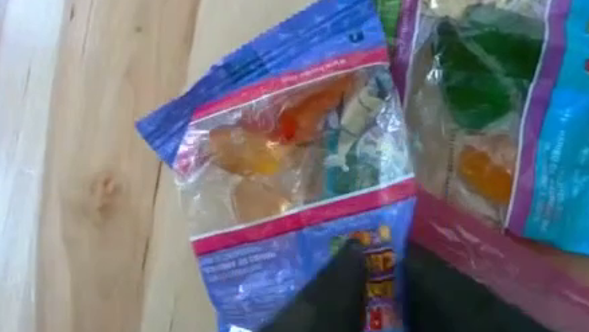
What's the depth to the surface at column 430, row 8? A rough figure will do.
108 mm
How far off is the purple-multicolour candy packet at column 291, row 191 from the surface at column 558, row 176? A rough figure will do.
68 mm
What's the camera depth reading for the purple-multicolour candy packet at column 291, row 191? A rough figure will do.
115 mm
Could you estimate how much farther the surface at column 3, row 303 is from the camera than the surface at column 462, row 101? A rough figure will do.
51 mm
How much is the distance from the surface at column 531, row 265 to the surface at column 462, row 101? A rough figure will do.
47 mm
Is the surface at column 133, row 250 more than 84 mm from where the picture was taken? Yes or no?
yes
